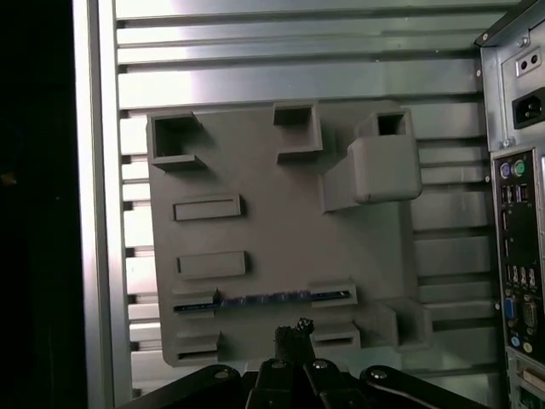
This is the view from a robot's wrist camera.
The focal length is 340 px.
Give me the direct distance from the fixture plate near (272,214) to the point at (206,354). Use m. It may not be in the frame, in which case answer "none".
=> 0.121 m.
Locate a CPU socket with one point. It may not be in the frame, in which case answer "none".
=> none
